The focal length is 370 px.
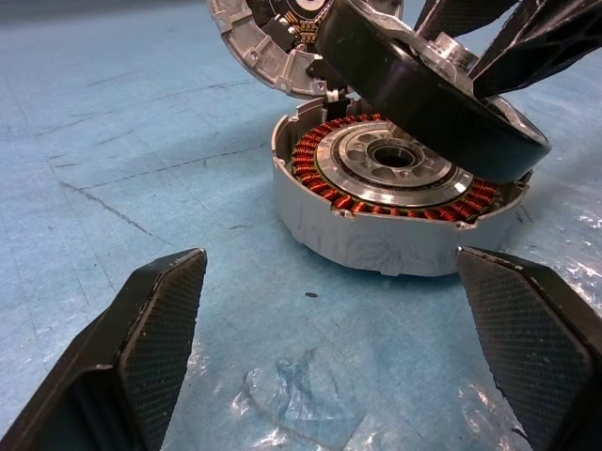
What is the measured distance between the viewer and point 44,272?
0.444ft

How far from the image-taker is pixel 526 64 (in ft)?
0.32

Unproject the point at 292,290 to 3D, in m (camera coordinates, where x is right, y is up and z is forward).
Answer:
(-0.002, -0.022, 0.130)

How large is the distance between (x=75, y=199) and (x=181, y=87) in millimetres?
127

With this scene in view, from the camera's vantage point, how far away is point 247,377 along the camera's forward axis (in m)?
0.11

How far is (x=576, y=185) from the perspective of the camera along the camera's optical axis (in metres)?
0.18

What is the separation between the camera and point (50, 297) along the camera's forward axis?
0.416 feet

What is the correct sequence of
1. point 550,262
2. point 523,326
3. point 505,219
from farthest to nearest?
point 550,262 → point 505,219 → point 523,326

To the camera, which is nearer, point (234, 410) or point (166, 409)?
point (166, 409)

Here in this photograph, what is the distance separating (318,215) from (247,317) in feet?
0.13

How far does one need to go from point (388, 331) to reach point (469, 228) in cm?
4.1

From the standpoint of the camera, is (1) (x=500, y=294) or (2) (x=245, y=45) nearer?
(1) (x=500, y=294)

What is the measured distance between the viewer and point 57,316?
0.397ft

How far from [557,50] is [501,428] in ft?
0.33

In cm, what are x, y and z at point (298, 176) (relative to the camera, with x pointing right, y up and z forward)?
(0.0, 1.9, 14.1)

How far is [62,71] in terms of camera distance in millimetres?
279

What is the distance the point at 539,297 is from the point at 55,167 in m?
0.21

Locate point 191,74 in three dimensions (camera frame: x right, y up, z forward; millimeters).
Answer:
(-81, 115, 276)

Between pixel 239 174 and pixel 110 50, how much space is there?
229 mm

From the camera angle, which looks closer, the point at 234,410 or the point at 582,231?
the point at 234,410

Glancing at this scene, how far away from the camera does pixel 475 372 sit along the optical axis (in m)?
0.11

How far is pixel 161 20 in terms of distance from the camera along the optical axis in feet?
1.27

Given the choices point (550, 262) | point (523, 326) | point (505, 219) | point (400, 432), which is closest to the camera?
point (523, 326)
